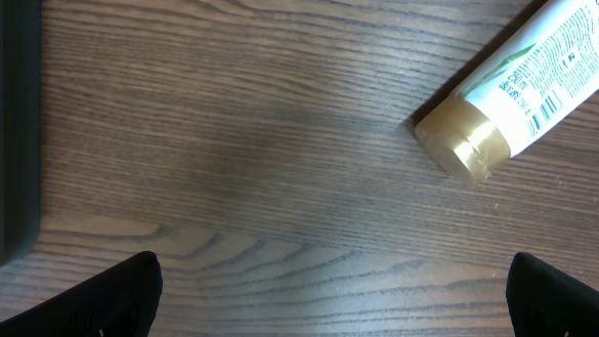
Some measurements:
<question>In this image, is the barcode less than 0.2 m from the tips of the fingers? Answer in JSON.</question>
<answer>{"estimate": true}</answer>
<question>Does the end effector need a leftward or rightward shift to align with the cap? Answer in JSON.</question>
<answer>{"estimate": "right"}</answer>
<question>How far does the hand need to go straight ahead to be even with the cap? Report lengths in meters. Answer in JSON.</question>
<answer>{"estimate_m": 0.086}</answer>
